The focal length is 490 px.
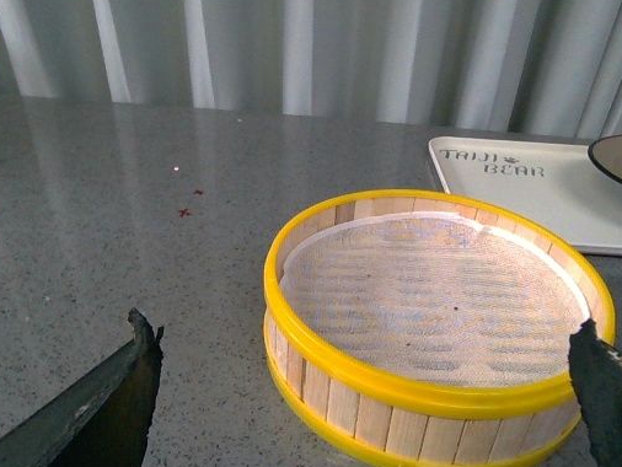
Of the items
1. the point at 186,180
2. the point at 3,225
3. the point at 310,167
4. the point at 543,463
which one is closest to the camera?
the point at 543,463

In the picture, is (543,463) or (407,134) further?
(407,134)

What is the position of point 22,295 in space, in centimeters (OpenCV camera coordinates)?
(-22.4, 4.8, 37.9)

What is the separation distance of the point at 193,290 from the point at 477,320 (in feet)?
0.710

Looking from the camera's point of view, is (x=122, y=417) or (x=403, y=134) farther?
(x=403, y=134)

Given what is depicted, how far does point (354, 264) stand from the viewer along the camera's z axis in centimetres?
37.8

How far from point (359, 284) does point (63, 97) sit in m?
0.699

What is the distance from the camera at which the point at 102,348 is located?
335mm

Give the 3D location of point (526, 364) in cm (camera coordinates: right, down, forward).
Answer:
(13.3, 8.1, 29.7)

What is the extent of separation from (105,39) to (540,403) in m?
0.759

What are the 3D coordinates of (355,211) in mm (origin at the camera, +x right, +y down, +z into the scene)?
(37, -17, 404)

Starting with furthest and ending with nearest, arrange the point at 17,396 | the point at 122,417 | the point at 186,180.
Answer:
1. the point at 186,180
2. the point at 17,396
3. the point at 122,417

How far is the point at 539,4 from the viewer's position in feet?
2.210

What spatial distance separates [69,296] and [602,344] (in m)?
0.378

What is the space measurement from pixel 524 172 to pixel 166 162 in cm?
45.0

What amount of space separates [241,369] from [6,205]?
33.8 cm

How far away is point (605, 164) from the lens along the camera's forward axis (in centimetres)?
54.7

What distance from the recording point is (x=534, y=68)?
0.730 meters

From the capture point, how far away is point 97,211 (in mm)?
493

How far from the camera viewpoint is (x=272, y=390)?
1.015 ft

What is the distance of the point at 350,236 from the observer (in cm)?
40.2

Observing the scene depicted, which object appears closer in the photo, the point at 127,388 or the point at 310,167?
the point at 127,388

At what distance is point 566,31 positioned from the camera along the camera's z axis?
2.226 ft
